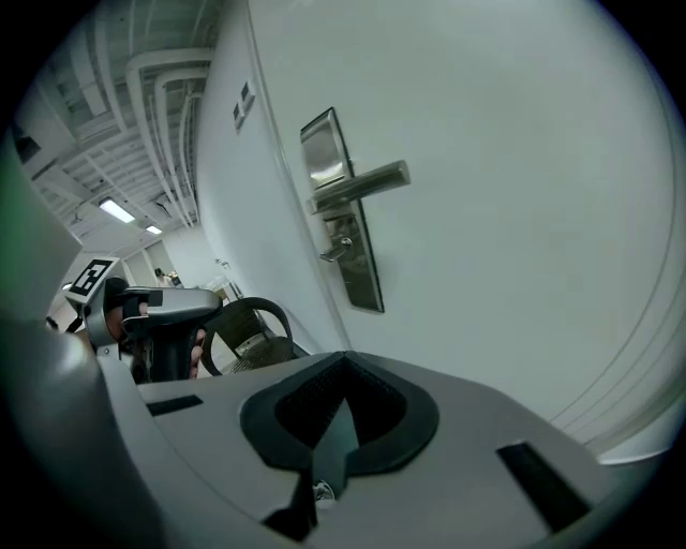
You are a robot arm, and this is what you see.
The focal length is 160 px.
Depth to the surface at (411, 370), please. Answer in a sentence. The distance from the camera to the surface at (411, 370) comes out to 7.6 cm.
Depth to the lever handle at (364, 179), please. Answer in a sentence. The distance from the camera to the lever handle at (364, 179) comes out to 12.9 cm.
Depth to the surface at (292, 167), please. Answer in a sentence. The distance from the camera to the surface at (292, 167) comes out to 25.3 cm.
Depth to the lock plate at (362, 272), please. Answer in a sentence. The distance from the camera to the lock plate at (362, 272) comes out to 25.8 cm.
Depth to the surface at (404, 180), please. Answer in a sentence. The distance from the camera to the surface at (404, 180) comes out to 11.3 cm.
